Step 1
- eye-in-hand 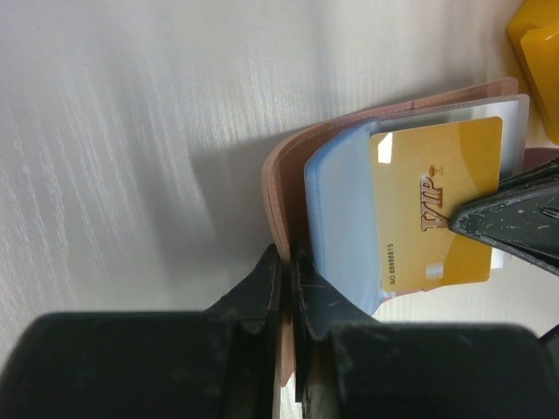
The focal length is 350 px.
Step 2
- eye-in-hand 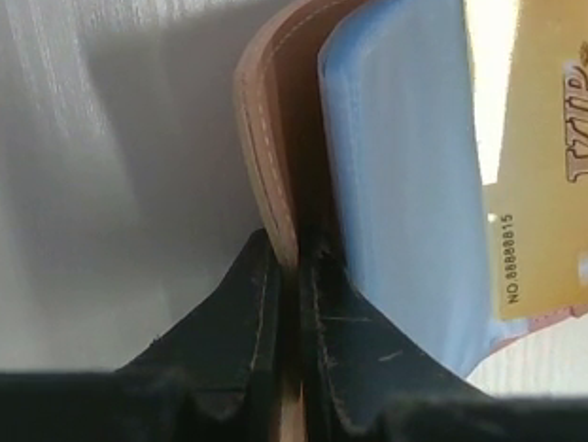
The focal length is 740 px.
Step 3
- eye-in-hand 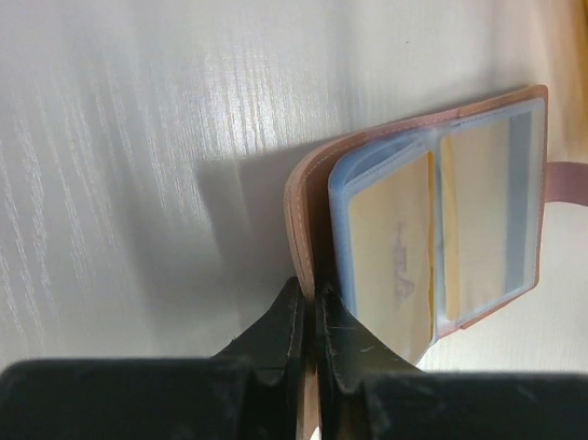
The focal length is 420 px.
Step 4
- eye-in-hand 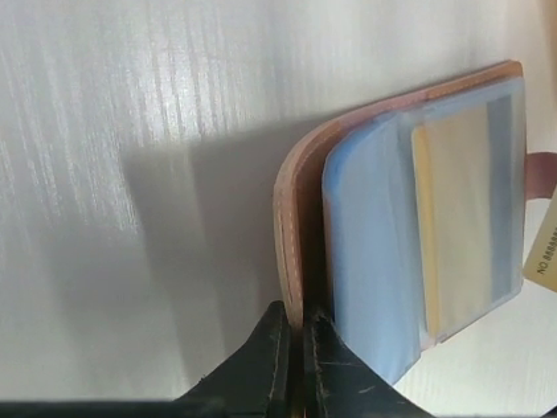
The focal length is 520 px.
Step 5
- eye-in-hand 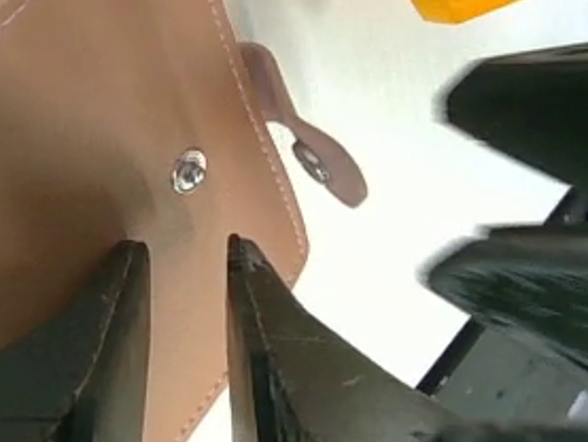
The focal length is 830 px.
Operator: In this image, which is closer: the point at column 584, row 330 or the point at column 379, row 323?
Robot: point at column 584, row 330
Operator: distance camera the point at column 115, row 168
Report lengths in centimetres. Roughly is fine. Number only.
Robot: 14
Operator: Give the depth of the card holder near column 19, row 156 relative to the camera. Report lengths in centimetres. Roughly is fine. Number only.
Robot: 12
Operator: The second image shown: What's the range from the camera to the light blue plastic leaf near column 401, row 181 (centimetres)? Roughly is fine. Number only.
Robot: 14
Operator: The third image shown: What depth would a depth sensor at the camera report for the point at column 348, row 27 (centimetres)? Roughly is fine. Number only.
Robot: 14
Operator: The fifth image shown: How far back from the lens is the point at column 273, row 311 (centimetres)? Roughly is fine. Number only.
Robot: 11
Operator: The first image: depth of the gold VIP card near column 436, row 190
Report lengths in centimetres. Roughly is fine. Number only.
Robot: 16
